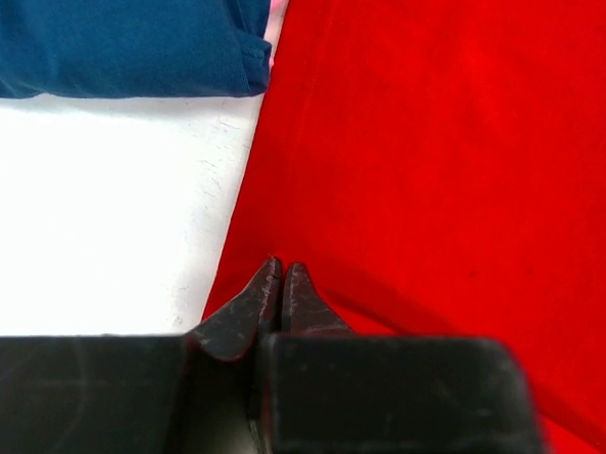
1. How far from the camera would you say the red cloth @ (442, 130) is (mm)?
~187 millimetres
2. Find the depth of point (449, 330). Measure in mm.
~193 millimetres
3. Please verify whether the lens is less than 500 millimetres from point (73, 154). (Y/N)
Y
4. What's the distance from my viewpoint to point (532, 2) (mm)?
~179 millimetres
5. How far away from the viewer does point (465, 27) sit (mm)?
~182 millimetres
6. How far away from the viewer does point (166, 249) sit (mm)?
~203 millimetres
7. Could you work out the distance between the red cloth @ (442, 130) and point (367, 194) (mm)?
~45 millimetres
8. Does point (367, 194) fall at a range of less than 80 millimetres from the camera? (Y/N)
N
